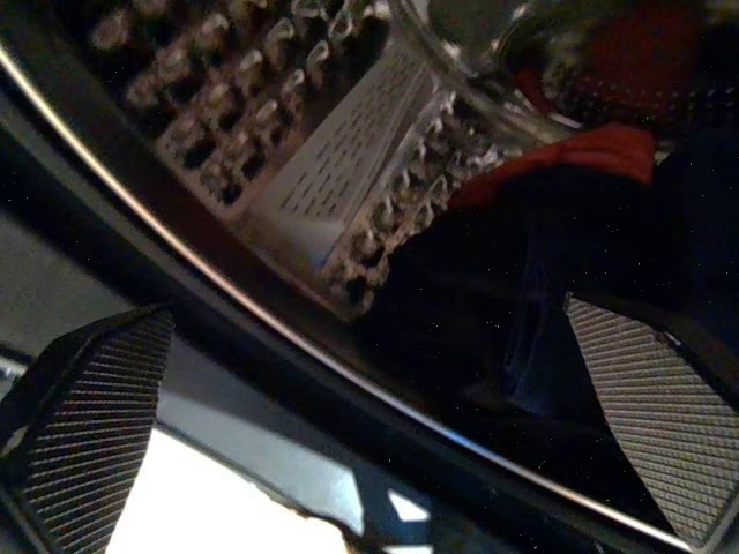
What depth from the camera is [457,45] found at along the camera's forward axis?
1.284 feet

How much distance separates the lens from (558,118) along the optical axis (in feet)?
1.35

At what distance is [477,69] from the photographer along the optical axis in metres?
0.41

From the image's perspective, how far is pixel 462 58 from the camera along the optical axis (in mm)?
399

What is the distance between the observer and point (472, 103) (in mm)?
417

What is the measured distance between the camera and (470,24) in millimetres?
374
